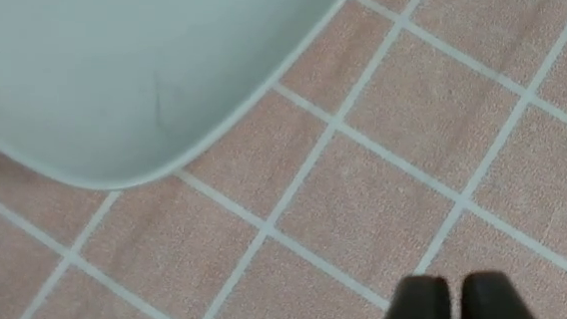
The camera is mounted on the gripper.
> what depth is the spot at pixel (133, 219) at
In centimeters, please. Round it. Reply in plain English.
The spot at pixel (133, 219) lies at roughly 30 cm from the camera.
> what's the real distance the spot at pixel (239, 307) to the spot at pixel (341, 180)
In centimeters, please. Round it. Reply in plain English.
Measured point to point, the spot at pixel (239, 307) and the spot at pixel (341, 180) are 5 cm apart.
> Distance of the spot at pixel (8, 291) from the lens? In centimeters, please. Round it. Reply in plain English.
The depth of the spot at pixel (8, 291) is 30 cm.
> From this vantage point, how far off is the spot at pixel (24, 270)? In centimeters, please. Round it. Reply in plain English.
Measured from the camera, the spot at pixel (24, 270) is 30 cm away.
